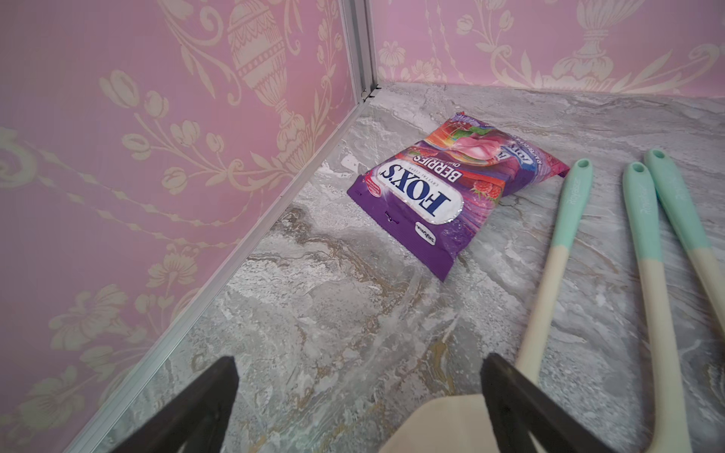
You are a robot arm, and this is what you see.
Prompt: Is the cream spatulas at <654, 293> located at the right of the gripper, in this picture?
1) Yes
2) No
Response: 1

Prompt: Measured only along the gripper's pointing direction, how far away from the fingertips is the cream spatulas at <654, 293>?
1) 11.4 centimetres
2) 4.2 centimetres
3) 18.7 centimetres
4) 6.9 centimetres
Response: 4

